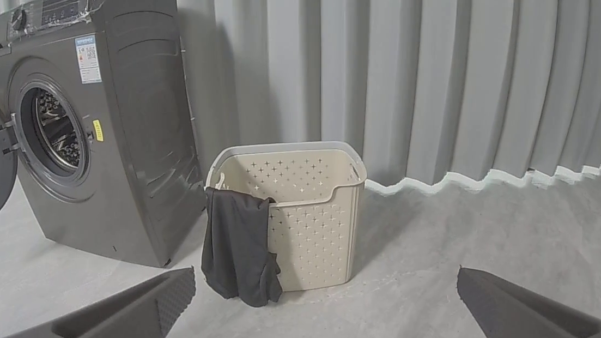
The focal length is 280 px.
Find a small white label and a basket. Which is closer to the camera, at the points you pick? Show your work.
Small white label: at (85, 43), depth ≈ 52.2 cm
Basket: at (314, 180), depth ≈ 88.3 cm
Compare the depths: 52.2 < 88.3
Answer: small white label
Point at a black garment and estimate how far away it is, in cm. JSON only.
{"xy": [241, 267], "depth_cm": 60.7}
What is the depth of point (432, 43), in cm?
103.8
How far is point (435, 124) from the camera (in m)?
1.129
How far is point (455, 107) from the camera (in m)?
1.123
